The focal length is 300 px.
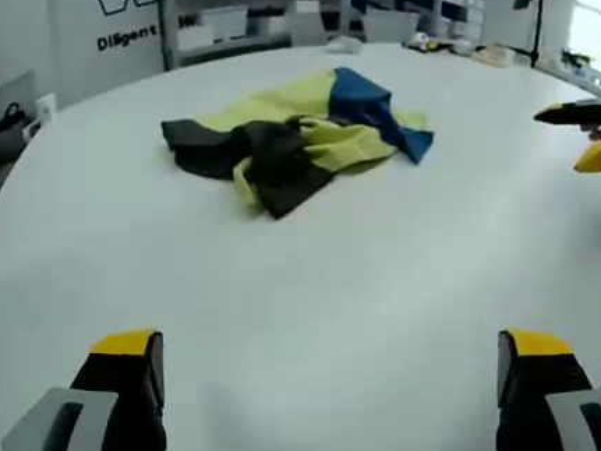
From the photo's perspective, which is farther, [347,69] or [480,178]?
[347,69]

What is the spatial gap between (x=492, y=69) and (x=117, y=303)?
1372mm

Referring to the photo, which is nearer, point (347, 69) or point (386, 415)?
point (386, 415)

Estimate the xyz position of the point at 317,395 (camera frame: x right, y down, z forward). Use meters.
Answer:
(0.006, 0.090, 0.138)

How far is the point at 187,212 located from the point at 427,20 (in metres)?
4.118

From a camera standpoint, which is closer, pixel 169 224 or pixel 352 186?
pixel 169 224

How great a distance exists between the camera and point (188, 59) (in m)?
2.062

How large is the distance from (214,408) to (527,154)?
467 mm

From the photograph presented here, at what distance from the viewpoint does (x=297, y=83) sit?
1.382ft

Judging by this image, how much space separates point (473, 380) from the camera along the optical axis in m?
0.130

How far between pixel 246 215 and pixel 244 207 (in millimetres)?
12

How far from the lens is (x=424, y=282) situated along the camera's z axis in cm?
18.8

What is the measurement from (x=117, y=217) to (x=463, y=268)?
0.312m

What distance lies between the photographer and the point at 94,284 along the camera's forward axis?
195 millimetres

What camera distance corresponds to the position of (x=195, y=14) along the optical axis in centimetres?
196.4

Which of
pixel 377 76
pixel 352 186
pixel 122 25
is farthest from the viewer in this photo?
pixel 122 25

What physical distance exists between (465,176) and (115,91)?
959mm

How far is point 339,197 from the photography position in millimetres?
267

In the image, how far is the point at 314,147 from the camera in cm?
30.4

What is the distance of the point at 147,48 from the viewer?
1907mm

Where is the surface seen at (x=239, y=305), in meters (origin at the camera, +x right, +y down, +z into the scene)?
(-0.040, 0.051, 0.185)

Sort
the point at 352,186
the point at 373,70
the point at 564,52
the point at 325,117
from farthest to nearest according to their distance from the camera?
1. the point at 564,52
2. the point at 373,70
3. the point at 325,117
4. the point at 352,186

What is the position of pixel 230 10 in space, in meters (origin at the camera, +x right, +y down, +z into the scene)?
(-0.601, -1.636, 1.818)
